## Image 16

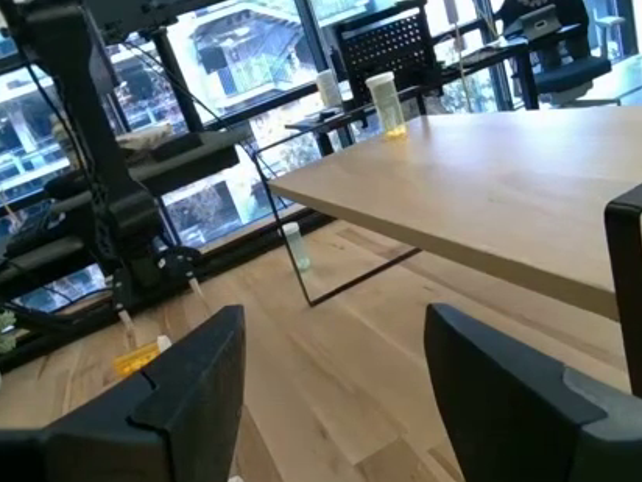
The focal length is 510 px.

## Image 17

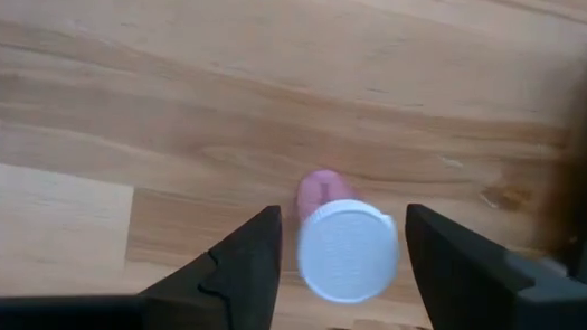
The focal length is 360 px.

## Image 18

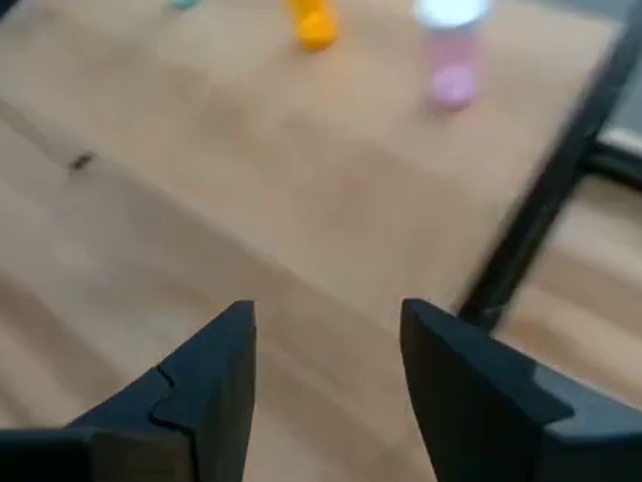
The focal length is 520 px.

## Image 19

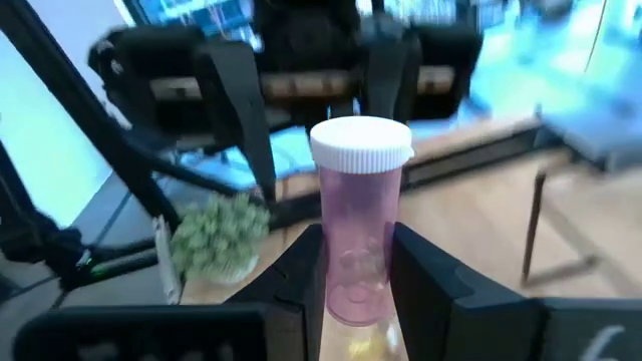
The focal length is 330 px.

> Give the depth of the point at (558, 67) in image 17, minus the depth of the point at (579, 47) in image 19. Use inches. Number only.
-99.8
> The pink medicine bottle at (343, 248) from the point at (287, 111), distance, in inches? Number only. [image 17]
2.8
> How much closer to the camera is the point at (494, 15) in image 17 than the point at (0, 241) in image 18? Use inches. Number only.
13.5
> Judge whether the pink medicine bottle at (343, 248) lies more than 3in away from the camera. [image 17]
yes
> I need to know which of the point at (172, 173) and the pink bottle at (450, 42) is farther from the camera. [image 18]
point at (172, 173)
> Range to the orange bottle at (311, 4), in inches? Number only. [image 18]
10.7
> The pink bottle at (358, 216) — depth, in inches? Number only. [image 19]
3.5
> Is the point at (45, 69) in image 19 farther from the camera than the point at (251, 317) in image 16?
no
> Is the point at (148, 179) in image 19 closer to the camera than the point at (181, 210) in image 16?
yes
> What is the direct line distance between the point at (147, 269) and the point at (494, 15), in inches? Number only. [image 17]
7.1
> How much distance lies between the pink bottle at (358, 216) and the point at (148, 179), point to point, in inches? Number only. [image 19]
21.2
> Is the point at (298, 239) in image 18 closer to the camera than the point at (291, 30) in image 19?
no
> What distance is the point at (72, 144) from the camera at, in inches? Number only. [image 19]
112.2
